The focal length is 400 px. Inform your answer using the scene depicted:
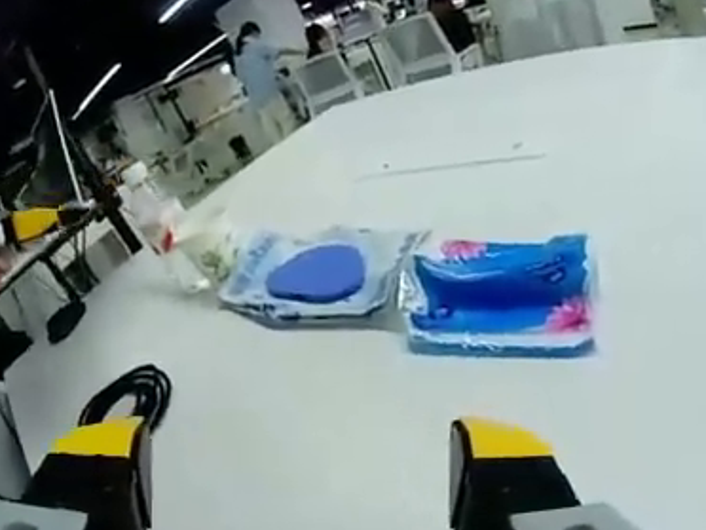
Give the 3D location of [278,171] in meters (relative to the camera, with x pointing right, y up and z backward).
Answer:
(-0.153, 0.194, -0.805)

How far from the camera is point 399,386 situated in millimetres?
248

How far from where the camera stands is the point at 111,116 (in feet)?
14.02

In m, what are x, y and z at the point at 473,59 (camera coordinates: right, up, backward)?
(0.874, 1.377, -2.404)

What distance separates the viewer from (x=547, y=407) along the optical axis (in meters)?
0.19

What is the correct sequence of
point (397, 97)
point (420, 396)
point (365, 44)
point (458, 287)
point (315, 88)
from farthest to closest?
point (365, 44) > point (315, 88) > point (397, 97) > point (458, 287) > point (420, 396)

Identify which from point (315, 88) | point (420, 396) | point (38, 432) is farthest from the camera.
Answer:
point (315, 88)

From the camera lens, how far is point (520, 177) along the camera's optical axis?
398 mm

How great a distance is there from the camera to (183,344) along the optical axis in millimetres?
384

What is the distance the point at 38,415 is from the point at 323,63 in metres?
3.08

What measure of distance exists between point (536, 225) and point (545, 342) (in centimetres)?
13.6

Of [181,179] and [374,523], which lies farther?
[181,179]

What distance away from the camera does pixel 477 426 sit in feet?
0.33

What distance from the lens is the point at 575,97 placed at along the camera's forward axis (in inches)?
20.49

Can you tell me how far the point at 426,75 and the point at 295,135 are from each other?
181.0 centimetres

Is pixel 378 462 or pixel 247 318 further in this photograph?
pixel 247 318

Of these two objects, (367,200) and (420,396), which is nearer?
(420,396)

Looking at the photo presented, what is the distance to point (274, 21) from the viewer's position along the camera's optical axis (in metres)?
4.87

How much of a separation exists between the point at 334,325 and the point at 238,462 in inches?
5.31

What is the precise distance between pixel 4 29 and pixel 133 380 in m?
0.69

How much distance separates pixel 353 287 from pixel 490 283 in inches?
4.87

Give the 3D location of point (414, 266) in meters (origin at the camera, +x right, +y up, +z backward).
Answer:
(0.046, -0.002, -0.292)

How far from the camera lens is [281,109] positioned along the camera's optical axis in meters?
3.70
